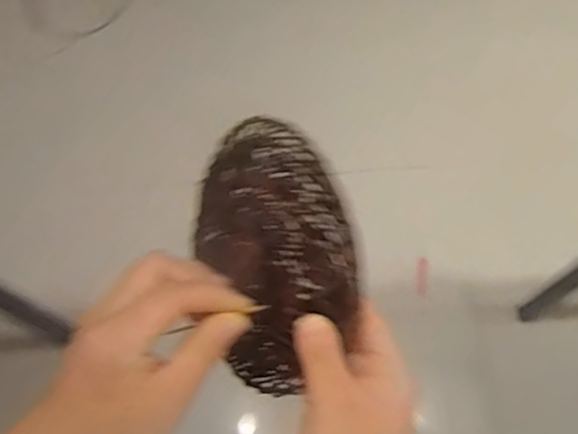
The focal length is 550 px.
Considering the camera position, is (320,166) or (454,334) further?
(454,334)

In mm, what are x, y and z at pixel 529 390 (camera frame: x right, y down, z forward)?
(606, 438, 1384)

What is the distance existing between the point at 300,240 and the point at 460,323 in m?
1.24

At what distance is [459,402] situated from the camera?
132.1 centimetres

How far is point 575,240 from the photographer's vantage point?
4.668 ft

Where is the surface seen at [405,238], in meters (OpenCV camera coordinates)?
(0.306, 0.057, 1.442)

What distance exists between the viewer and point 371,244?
1.46 metres

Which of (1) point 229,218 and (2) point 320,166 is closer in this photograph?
(2) point 320,166

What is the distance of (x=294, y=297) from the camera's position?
314mm

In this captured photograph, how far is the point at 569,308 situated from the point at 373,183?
23.50 inches

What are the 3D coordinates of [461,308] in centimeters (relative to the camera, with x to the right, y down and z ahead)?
(44.9, 23.9, 142.7)

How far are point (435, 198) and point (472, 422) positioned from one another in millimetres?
572

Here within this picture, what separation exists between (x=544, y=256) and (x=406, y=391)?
1244mm

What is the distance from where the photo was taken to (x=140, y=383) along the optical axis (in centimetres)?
26.9

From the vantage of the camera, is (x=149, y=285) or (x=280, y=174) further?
(x=280, y=174)

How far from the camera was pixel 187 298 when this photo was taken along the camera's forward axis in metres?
0.28

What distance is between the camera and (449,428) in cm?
131.3

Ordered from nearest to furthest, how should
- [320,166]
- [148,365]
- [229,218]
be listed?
1. [148,365]
2. [320,166]
3. [229,218]

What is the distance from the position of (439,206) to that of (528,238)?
0.24m

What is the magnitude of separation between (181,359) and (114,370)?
35 millimetres

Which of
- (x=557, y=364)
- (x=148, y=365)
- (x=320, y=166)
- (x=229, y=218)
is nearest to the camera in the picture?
(x=148, y=365)

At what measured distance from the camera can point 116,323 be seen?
27.0 centimetres

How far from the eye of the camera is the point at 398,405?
295 mm
